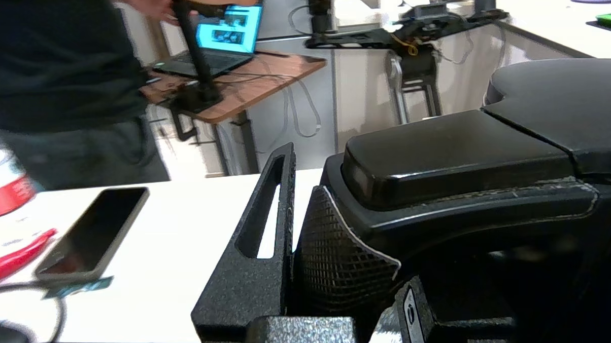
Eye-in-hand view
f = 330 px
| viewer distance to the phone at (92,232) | 415 millimeters |
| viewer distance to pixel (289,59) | 1209 millimeters |
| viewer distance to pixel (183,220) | 445 millimeters |
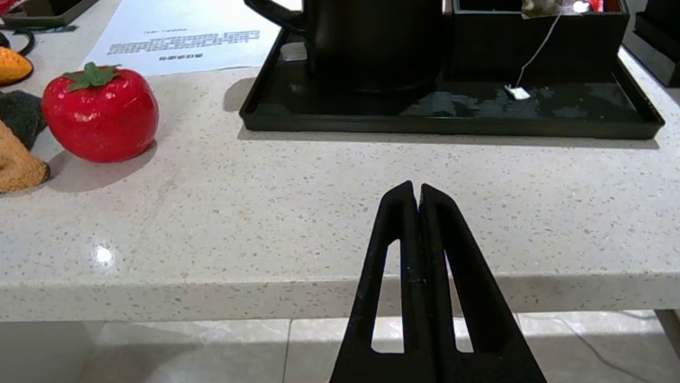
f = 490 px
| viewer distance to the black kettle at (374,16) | 435 millimeters |
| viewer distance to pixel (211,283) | 304 millimeters |
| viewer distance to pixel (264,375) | 1132 millimeters |
